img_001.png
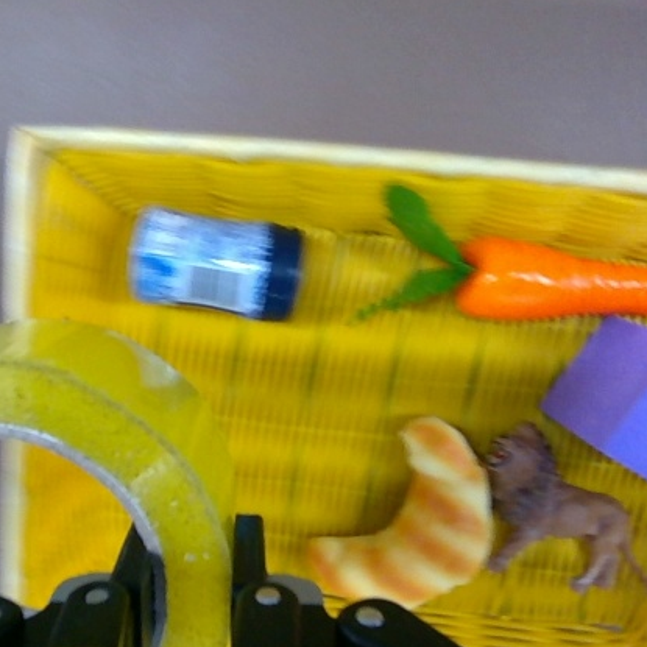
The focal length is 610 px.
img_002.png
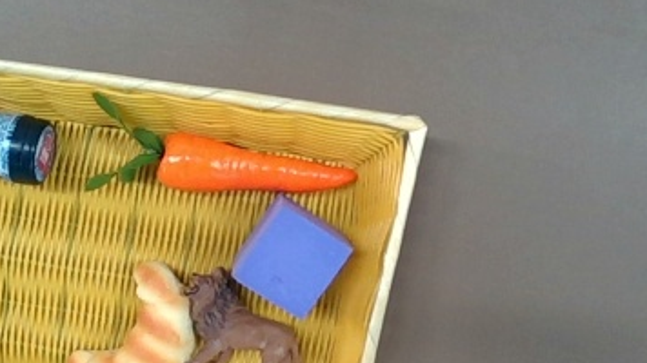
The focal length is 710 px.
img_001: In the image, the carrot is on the right.
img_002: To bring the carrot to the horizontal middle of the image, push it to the right.
